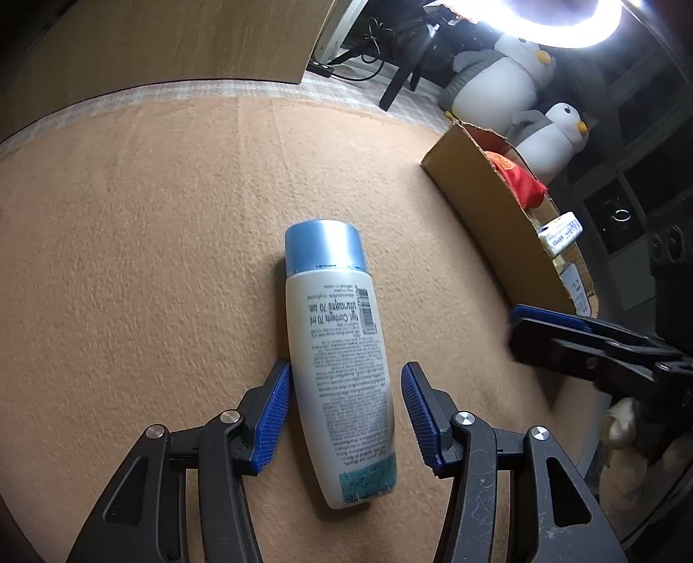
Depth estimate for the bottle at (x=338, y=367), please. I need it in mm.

I'd estimate 109 mm.

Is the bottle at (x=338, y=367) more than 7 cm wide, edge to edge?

no

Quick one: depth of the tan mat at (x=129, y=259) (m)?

Depth: 0.108 m.

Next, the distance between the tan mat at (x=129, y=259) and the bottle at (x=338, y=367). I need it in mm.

About 125 mm.

